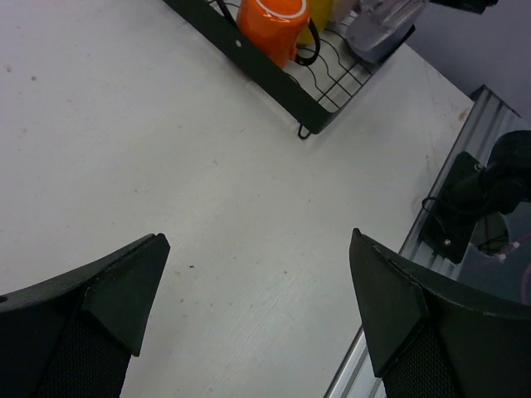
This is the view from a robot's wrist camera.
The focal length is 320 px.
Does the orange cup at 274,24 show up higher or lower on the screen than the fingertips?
The orange cup at 274,24 is higher in the picture.
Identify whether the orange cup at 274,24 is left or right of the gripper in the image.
Confirmed: right.
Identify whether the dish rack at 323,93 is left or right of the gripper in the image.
Confirmed: right.
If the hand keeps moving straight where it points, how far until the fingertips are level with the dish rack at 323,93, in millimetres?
376 millimetres.
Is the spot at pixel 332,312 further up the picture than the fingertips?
No.
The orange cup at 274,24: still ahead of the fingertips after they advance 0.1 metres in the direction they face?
yes
